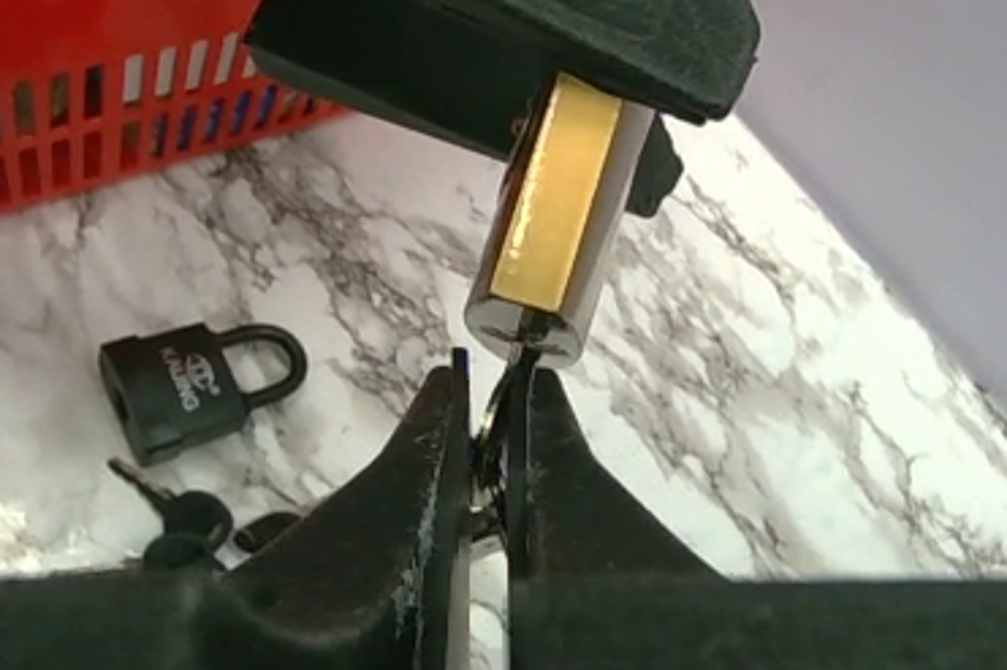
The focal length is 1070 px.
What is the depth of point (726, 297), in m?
0.640
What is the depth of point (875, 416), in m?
0.628
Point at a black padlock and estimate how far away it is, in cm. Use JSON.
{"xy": [169, 383], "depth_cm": 46.4}
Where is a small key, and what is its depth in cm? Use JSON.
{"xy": [194, 514], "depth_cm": 45.0}
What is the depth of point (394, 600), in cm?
7.3
